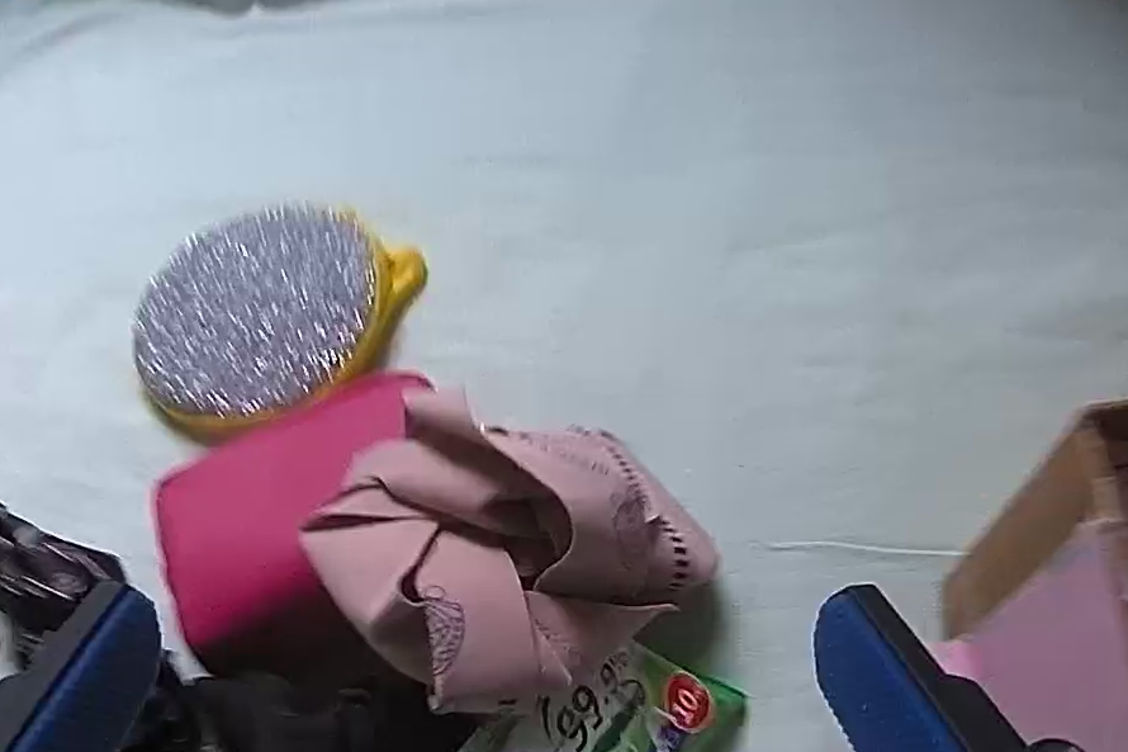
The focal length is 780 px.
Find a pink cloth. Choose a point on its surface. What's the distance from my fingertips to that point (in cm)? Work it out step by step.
Where the fingertips would meet: pixel (487, 586), depth ≈ 12.9 cm
Pink cloth: pixel (497, 561), depth ≈ 16.7 cm
Forward = object depth - fingertip depth = 16.7 - 12.9 = 3.8 cm
Right of the fingertips ≈ 0.2 cm
Down from the fingertips ≈ 0.5 cm
Distance = √(forward² + right² + down²) = √(3.8² + 0.2² + 0.5²) = 3.8 cm
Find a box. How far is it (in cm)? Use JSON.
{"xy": [1039, 635], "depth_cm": 13.2}
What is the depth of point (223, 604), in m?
0.199
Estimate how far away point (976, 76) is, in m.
0.332
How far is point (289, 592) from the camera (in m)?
0.199
